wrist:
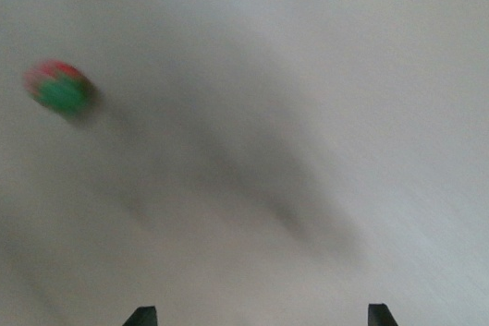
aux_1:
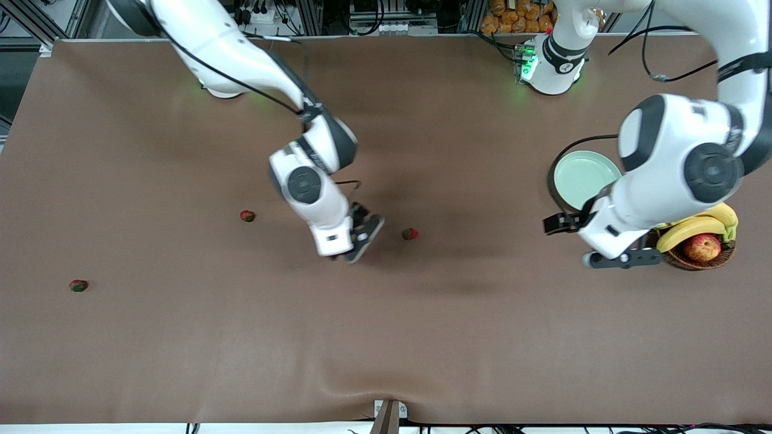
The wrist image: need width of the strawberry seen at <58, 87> The real-world width of the strawberry seen at <58, 87> is close to 1.2 in.
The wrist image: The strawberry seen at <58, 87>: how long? A ruler laid along the strawberry seen at <58, 87> would read about 1.9 in.
